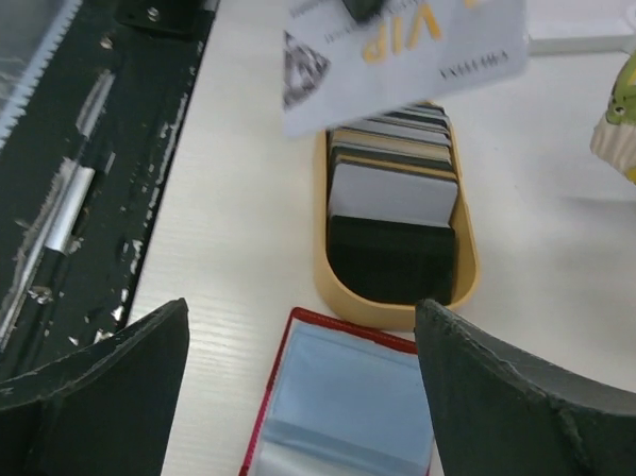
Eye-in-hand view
<question>Are my finger tips less than 30 cm off from the card holder @ (339, 451)? Yes or no?</question>
<answer>yes</answer>
<question>Are my finger tips less than 7 cm off from the tan oval tray @ (371, 313)? Yes or no?</question>
<answer>no</answer>
